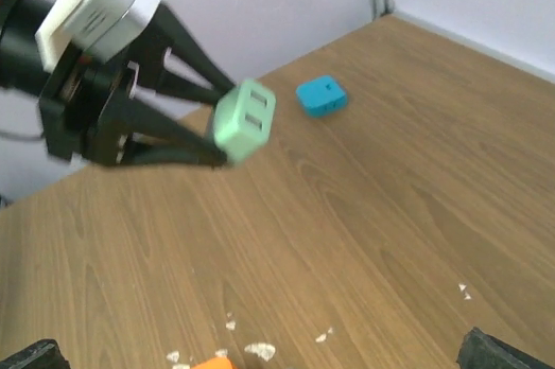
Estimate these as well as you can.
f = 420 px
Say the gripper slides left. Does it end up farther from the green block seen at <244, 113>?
Nope
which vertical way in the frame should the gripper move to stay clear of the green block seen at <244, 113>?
down
